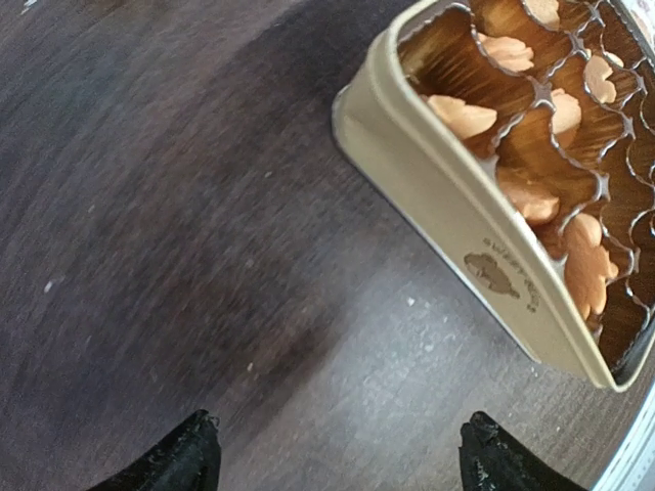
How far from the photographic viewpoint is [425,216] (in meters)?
0.124

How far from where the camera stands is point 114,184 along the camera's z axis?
0.111 metres

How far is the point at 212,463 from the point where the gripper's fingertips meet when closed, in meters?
0.041

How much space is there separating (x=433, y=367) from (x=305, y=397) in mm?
60

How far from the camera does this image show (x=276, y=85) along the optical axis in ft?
0.412

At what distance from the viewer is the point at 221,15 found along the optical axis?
0.386 feet

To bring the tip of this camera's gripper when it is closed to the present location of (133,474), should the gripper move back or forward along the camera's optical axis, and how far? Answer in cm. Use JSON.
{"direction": "back", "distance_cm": 3.7}

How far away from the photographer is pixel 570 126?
119mm

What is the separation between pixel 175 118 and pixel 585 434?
1.058 feet

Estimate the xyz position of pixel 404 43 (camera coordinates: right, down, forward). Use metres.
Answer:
(0.020, -0.060, 0.084)

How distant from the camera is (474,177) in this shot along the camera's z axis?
0.085m

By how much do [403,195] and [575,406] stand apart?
0.197 metres

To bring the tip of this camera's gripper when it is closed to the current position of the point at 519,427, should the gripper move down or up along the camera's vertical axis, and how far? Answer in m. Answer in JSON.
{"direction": "down", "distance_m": 0.048}

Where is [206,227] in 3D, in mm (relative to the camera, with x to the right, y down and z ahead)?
(-48, -11, 122)

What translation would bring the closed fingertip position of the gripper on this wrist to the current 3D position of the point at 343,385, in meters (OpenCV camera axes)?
(0.002, 0.001, 0.045)

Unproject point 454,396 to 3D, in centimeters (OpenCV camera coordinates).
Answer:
(5.8, 6.9, 15.3)

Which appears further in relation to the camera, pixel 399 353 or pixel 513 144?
pixel 399 353

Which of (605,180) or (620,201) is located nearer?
(605,180)

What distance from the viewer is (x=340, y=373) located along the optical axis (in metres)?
0.137

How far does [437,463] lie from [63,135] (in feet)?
0.764

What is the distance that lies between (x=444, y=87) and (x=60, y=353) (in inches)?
7.35

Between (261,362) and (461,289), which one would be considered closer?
(261,362)

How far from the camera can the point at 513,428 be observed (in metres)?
0.166

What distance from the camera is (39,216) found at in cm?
10.3

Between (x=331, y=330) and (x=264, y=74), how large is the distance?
0.107 metres
